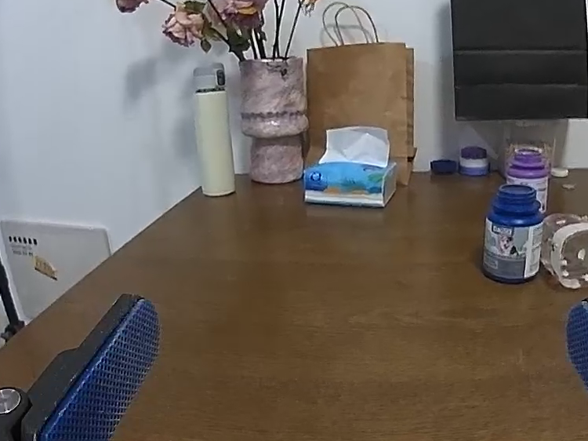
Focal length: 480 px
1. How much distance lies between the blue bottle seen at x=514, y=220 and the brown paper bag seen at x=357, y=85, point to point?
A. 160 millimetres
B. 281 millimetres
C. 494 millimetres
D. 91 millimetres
C
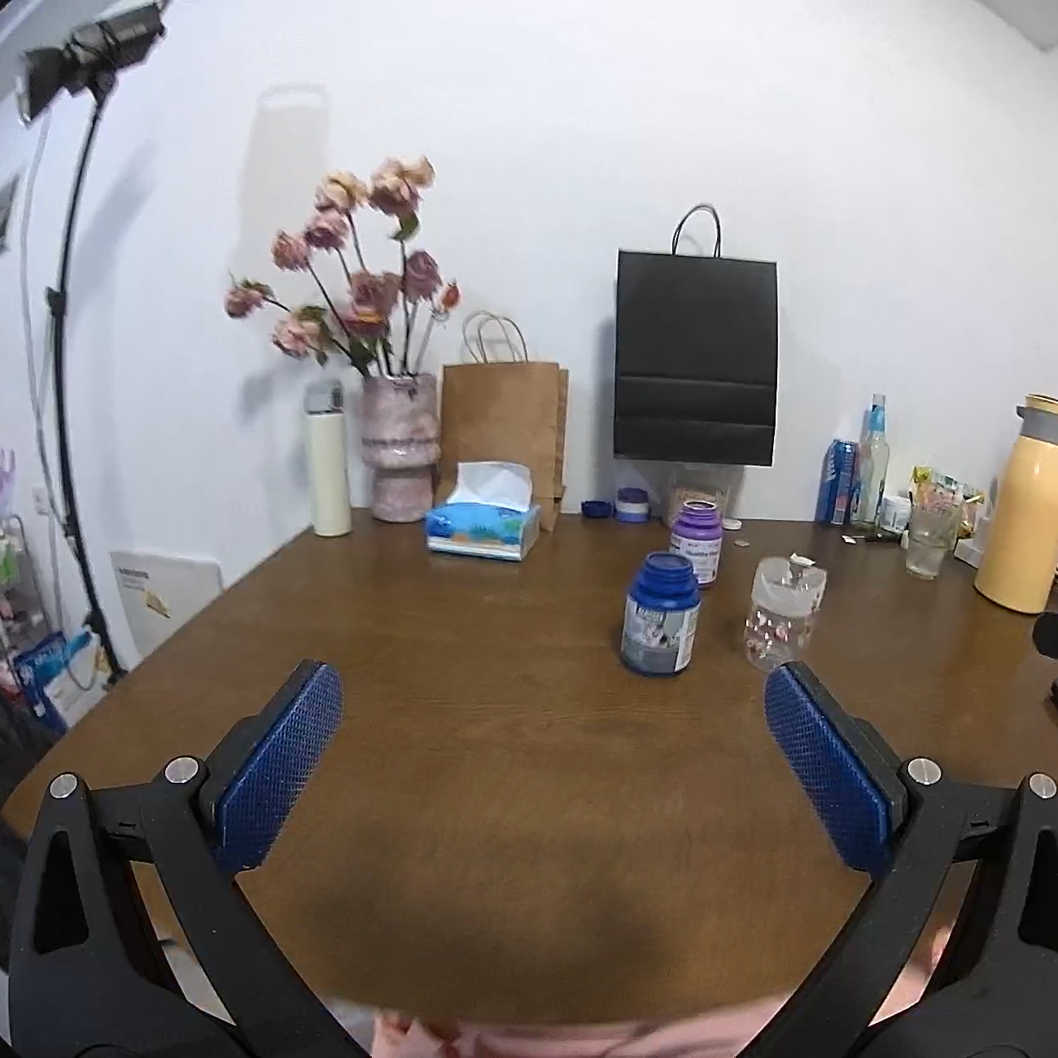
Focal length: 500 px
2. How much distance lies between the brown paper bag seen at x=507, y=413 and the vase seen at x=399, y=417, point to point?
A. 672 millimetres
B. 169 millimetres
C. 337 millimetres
B
